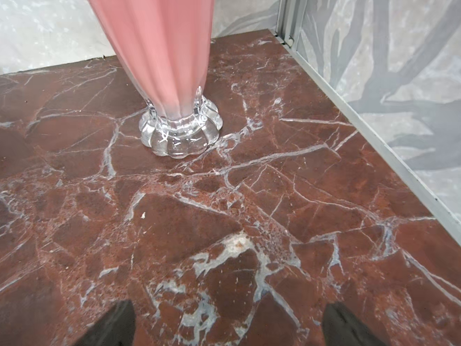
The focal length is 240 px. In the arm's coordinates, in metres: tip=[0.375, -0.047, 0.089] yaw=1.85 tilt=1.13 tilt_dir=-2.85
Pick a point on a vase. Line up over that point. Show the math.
Vase: pixel (180, 132)
Where the gripper would land: (230, 337)
Error right in the image ≈ -0.051 m
Error up in the image ≈ 0.163 m
Image right, in the arm's axes = (cos(yaw), sin(yaw)) = (cos(1.85), sin(1.85)) = (-0.276, 0.961)
Image up, in the arm's axes = (-sin(yaw), cos(yaw)) = (-0.961, -0.276)
Move = error right * image right + error up * image up = -0.051 * (-0.276, 0.961) + 0.163 * (-0.961, -0.276) = (-0.143, -0.094) m
Goal = tip + move = (0.375, -0.047) + (-0.143, -0.094) = (0.232, -0.141) m
Distance to move = sqrt((-0.143)^2 + (-0.094)^2) = 0.171 m
Lined up already (within 0.02 m)? 0.171 >= 0.02, so no
